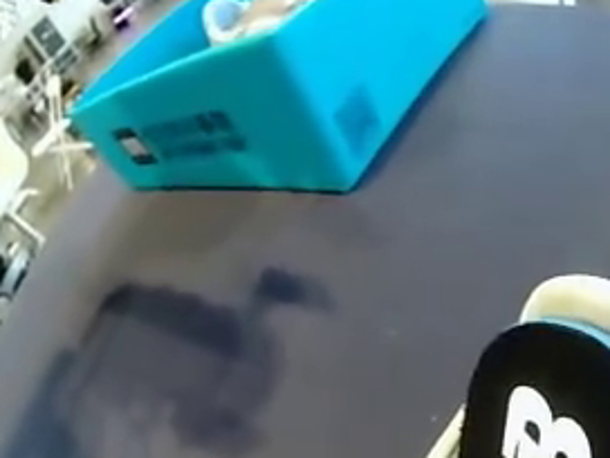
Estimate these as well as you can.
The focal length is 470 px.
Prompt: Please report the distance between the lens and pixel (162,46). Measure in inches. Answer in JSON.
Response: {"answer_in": 23.6}

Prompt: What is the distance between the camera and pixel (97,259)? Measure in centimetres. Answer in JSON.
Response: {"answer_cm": 53.6}

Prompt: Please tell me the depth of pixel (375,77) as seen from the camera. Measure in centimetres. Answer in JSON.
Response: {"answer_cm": 35.5}

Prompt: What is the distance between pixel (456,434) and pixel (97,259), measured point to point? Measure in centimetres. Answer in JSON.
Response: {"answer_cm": 50.9}

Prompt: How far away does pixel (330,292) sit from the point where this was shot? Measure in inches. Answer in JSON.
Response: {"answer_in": 12.1}

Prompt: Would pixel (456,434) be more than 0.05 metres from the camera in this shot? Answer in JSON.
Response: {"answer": true}

